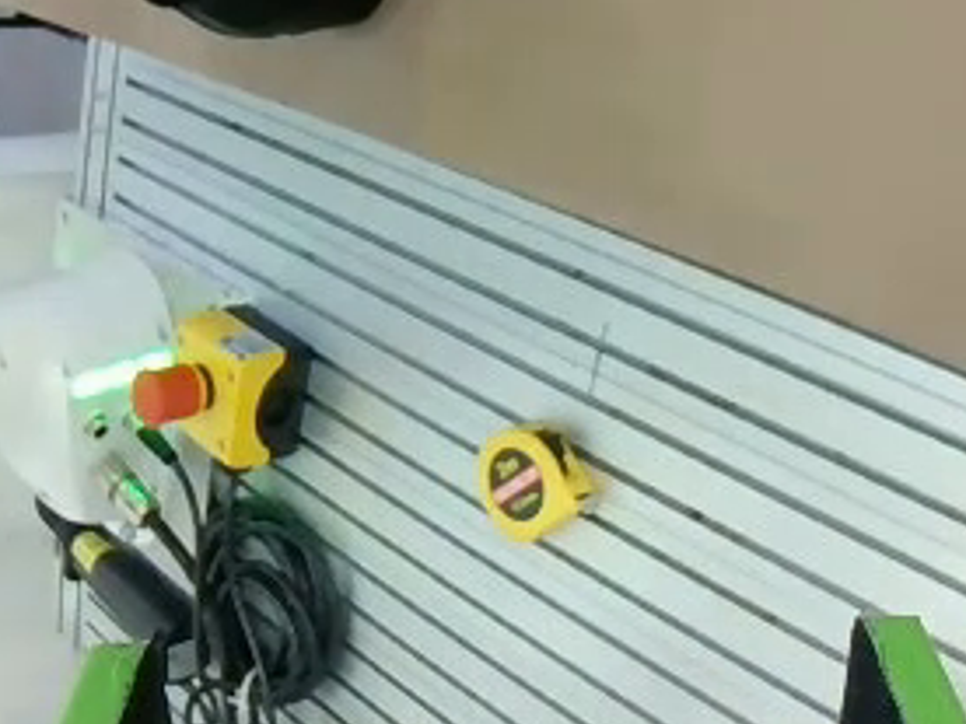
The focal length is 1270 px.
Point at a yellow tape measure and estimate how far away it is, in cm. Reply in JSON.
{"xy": [537, 477], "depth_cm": 65.6}
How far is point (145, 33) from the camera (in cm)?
63.9
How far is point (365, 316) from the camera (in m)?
0.757
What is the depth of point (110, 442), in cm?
85.4
